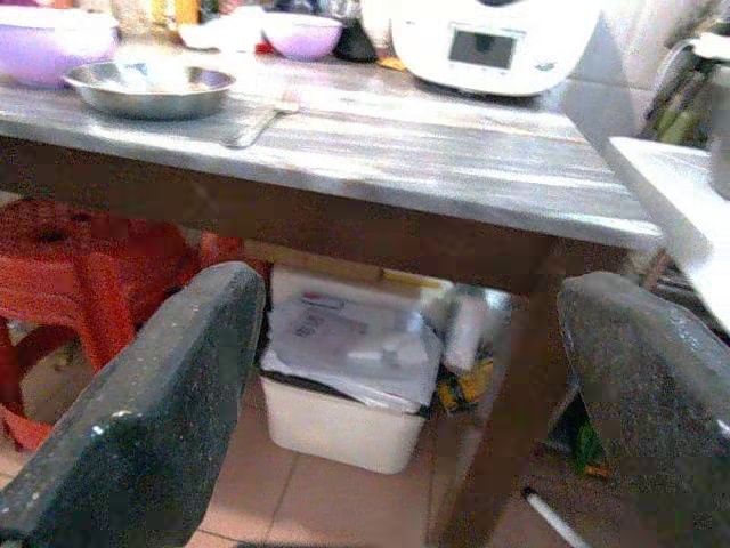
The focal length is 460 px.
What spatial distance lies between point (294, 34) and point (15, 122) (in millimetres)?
498

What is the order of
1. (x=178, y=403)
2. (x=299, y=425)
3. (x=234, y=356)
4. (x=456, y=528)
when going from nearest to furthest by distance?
(x=178, y=403) < (x=234, y=356) < (x=456, y=528) < (x=299, y=425)

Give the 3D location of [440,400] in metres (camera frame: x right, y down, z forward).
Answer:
(0.167, 0.298, 1.026)

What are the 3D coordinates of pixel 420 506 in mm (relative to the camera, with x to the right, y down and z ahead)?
(107, 470, 898)

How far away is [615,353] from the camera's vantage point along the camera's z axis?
0.080 m

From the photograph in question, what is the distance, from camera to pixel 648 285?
29.06 inches

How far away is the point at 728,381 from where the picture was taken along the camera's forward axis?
0.201 feet

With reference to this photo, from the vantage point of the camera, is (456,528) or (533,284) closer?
(533,284)

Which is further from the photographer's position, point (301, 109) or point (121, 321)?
point (121, 321)

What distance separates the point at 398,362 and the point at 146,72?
59.8 centimetres

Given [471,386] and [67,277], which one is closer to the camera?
[67,277]

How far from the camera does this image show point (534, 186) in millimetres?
396

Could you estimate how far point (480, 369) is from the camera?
90.3 cm

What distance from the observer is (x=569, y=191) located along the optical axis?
398mm

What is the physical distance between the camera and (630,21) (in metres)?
0.869

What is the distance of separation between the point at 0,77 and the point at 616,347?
2.105 feet

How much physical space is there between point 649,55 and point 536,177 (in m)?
0.695

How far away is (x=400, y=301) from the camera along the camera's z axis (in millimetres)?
978

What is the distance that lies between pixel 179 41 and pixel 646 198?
80.6cm

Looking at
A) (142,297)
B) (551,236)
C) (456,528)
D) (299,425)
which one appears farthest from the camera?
(299,425)

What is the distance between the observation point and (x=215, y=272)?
0.089m

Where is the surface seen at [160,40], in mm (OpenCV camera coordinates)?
(-376, -412, 842)
